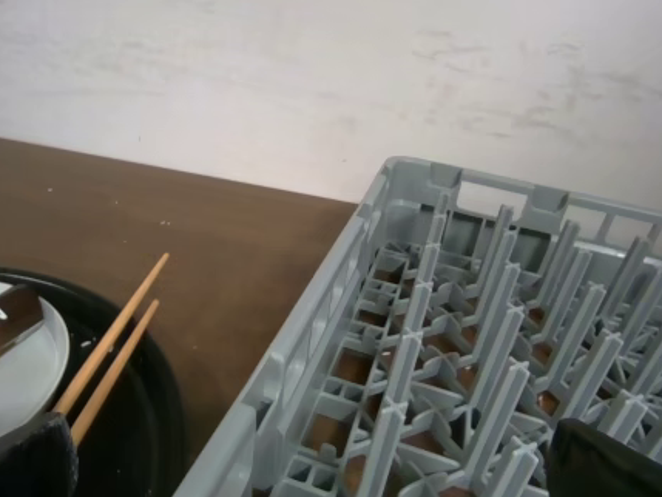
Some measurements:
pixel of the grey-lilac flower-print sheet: Not in view
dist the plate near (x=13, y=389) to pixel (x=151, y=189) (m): 0.337
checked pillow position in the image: Checked pillow not found
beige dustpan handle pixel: Not found
